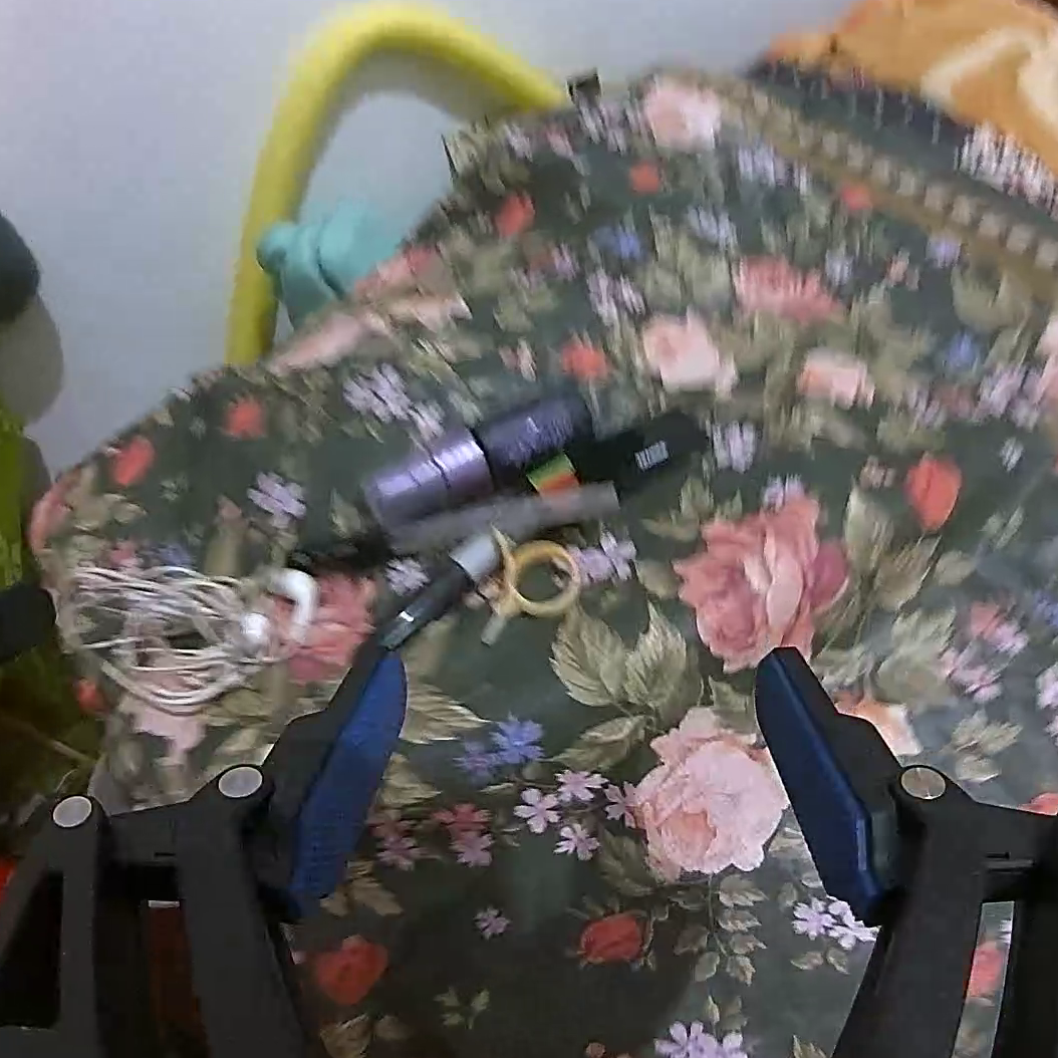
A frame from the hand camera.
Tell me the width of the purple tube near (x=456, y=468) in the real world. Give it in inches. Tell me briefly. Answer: The width of the purple tube near (x=456, y=468) is 1.0 in.
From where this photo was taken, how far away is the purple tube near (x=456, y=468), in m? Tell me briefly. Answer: Along the camera's viewing axis, the purple tube near (x=456, y=468) is 0.219 m out.
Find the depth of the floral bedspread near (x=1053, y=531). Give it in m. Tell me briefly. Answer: Along the camera's viewing axis, the floral bedspread near (x=1053, y=531) is 0.201 m out.
